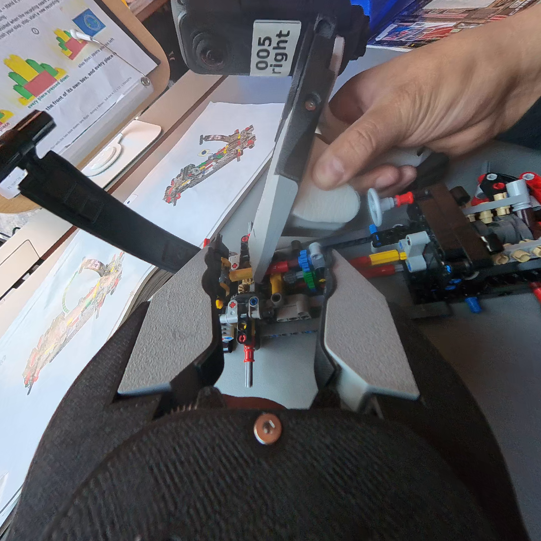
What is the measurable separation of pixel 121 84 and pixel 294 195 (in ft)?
1.239

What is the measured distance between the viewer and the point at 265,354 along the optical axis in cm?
16.4

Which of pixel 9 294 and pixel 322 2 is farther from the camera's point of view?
pixel 9 294

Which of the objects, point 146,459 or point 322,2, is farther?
point 322,2

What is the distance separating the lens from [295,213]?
0.441 ft

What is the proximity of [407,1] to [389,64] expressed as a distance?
1.166 ft

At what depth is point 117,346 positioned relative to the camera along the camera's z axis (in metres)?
0.072

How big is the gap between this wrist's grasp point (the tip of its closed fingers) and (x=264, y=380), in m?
0.091

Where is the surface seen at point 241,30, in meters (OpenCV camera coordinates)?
(-0.018, -0.150, 0.141)

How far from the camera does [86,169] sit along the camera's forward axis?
43.6 centimetres

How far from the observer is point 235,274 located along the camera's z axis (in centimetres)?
15.1

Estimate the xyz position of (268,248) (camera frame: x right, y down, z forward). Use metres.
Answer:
(-0.001, -0.013, 0.137)

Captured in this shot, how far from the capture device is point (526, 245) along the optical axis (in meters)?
0.116

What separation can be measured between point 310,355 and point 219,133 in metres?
0.332

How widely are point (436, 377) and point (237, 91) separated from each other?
0.475m

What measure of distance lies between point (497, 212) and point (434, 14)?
34.7 cm

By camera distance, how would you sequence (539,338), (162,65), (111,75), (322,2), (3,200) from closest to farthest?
(539,338)
(322,2)
(3,200)
(111,75)
(162,65)

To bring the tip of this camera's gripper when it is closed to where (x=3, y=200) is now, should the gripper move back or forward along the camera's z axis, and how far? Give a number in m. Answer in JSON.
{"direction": "forward", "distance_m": 0.123}

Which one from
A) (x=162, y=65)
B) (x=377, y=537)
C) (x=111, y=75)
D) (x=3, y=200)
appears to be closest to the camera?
(x=377, y=537)

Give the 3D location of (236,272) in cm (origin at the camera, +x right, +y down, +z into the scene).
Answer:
(-2.2, 0.1, 15.2)

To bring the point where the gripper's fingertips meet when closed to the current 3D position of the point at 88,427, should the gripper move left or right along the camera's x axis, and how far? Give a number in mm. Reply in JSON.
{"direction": "left", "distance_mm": 42}

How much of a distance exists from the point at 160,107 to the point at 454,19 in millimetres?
500

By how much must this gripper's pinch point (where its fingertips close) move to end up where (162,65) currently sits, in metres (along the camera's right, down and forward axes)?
(-0.170, -0.309, 0.206)

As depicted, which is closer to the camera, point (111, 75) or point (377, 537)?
point (377, 537)

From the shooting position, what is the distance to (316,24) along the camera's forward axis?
0.126 metres

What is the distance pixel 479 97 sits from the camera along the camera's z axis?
0.398ft

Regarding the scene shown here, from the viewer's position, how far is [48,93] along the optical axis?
11.44 inches
